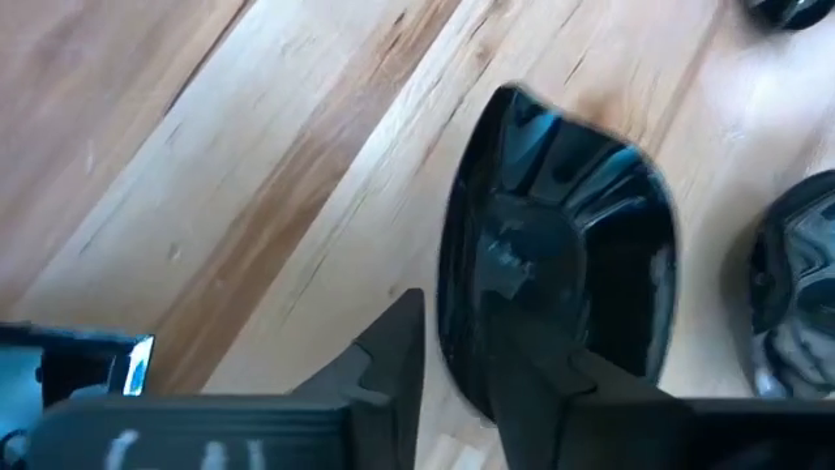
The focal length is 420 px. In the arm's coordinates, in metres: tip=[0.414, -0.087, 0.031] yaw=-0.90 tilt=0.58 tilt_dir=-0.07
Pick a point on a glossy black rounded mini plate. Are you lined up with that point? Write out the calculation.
Glossy black rounded mini plate: at (557, 242)
Spot straight below the gripper: (449, 310)
Gap right in the image ~ 0.034 m
Gap up in the image ~ 0.019 m
Image right, in the arm's axes = (cos(yaw), sin(yaw)) = (cos(-0.90), sin(-0.90)) = (0.622, -0.783)
Image up, in the arm's axes = (-sin(yaw), cos(yaw)) = (0.783, 0.622)
Move = gap right * image right + gap up * image up = 0.034 * (0.622, -0.783) + 0.019 * (0.783, 0.622) = (0.036, -0.015) m
New position = tip + move = (0.414, -0.087) + (0.036, -0.015) = (0.450, -0.102) m
Length of the move = sqrt(0.036**2 + (-0.015)**2) = 0.039 m
Lined up (within 0.02 m)? 0.039 >= 0.02, so no
